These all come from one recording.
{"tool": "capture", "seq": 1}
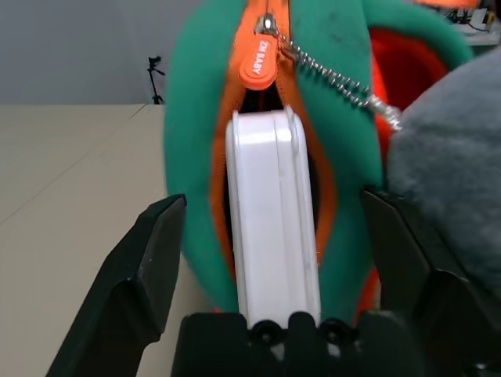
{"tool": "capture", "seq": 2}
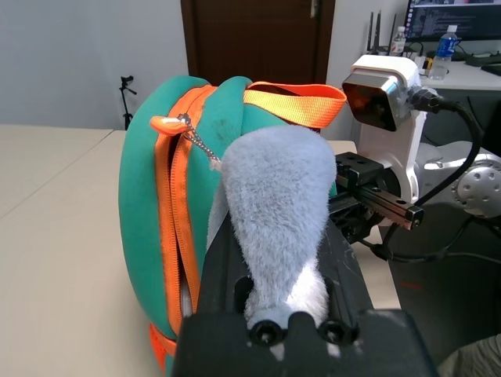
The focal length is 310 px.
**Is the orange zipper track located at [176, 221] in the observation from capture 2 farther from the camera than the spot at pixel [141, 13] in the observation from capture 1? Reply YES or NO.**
NO

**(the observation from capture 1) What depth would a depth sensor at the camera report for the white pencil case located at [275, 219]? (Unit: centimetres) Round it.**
11cm

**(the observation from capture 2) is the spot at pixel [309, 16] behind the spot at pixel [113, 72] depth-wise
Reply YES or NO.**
NO

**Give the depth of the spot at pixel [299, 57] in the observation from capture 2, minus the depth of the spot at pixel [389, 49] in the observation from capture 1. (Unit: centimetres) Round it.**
224cm

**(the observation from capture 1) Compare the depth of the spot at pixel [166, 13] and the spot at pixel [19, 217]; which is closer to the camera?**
the spot at pixel [19, 217]

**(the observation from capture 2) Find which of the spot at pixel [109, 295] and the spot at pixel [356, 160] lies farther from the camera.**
the spot at pixel [109, 295]

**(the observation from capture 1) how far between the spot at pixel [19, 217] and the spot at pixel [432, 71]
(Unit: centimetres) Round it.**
47cm

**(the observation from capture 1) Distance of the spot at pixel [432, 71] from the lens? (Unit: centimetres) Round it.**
13cm

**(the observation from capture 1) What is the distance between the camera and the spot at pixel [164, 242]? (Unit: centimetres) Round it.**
10cm

